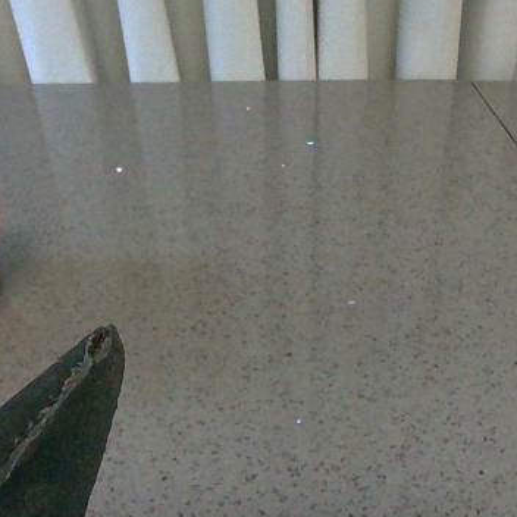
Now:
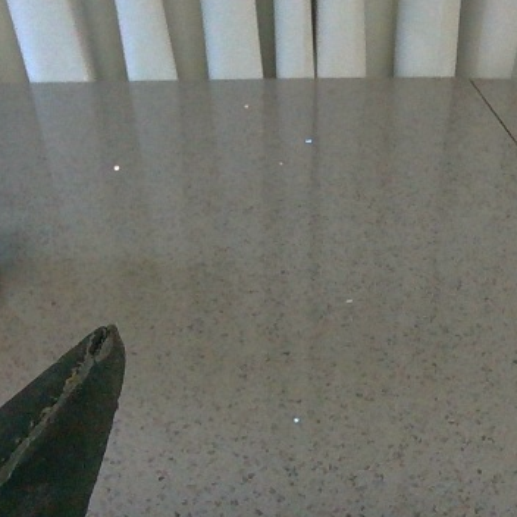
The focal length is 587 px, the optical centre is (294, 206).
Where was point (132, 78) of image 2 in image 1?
[135, 80]
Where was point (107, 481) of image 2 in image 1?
[111, 480]
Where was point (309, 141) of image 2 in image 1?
[310, 143]
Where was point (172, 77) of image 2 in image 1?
[174, 78]
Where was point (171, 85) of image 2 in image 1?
[172, 87]
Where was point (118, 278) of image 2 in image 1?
[121, 279]
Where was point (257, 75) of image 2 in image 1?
[259, 77]
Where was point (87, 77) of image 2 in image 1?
[89, 78]
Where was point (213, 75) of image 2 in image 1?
[215, 77]
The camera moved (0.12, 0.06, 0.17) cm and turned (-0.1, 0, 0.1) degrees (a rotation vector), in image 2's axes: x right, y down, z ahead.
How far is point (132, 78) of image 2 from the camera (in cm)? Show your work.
Same point in image 1: (135, 80)
Lens distortion: small
With the camera's turn undone = (135, 80) rotated by (0.1, 0, -0.1) degrees = (135, 79)
Shift in x = 135 - 132 = 3 px, too small to triangulate
Depth by eye ≈ 73.1 cm
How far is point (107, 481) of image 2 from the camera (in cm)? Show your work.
Same point in image 1: (111, 480)
Lens distortion: small
With the camera's turn undone = (111, 480) rotated by (0.1, 0, -0.1) degrees = (112, 479)
Shift in x = 112 - 107 = 5 px, too small to triangulate
Depth by eye ≈ 25.4 cm
